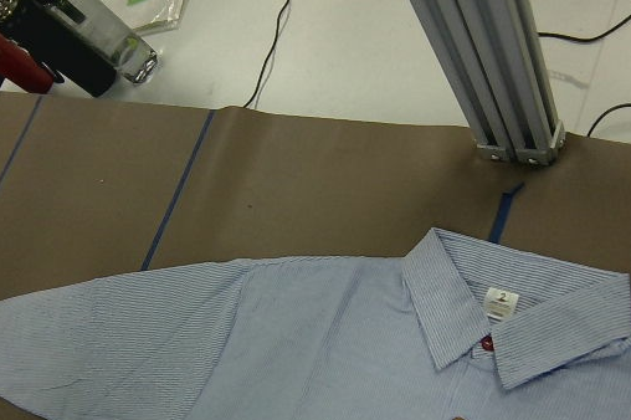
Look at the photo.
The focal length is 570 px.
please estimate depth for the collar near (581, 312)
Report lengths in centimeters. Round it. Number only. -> 43
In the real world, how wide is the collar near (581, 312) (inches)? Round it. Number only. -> 4
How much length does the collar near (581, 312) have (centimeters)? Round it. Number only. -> 16
